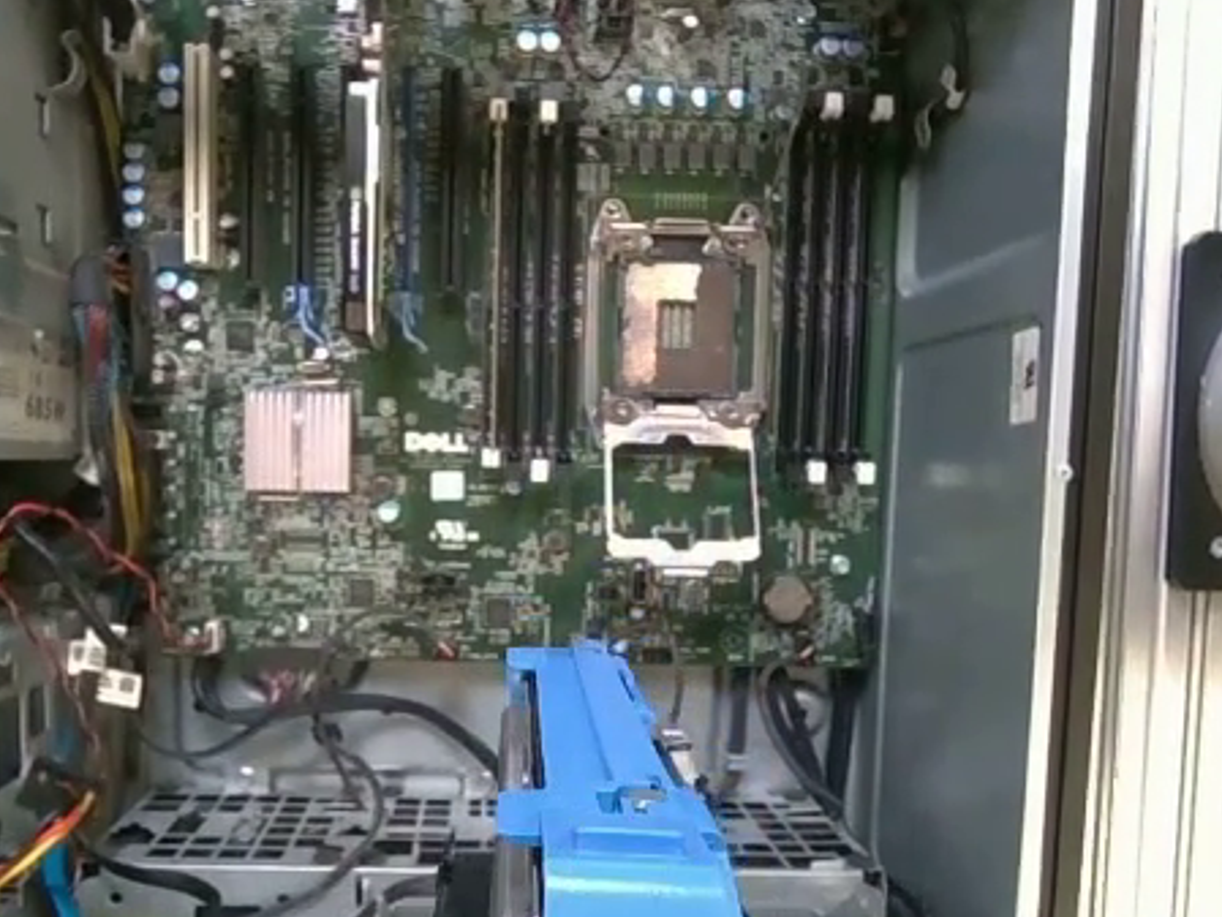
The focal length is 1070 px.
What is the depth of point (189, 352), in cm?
44.5
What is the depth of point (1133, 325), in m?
0.48
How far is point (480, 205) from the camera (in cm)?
44.2
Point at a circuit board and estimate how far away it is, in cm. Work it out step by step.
Location: (507, 295)
Opposite edges: (142, 283), (887, 306)
Apparent size = sqrt((887 - 142)^2 + (306 - 283)^2) = 745 px
Physical size: about 31.3 cm
Distance = focal length * physical size / apparent size = 1070 * 31.3 / 745 = 45.0 cm
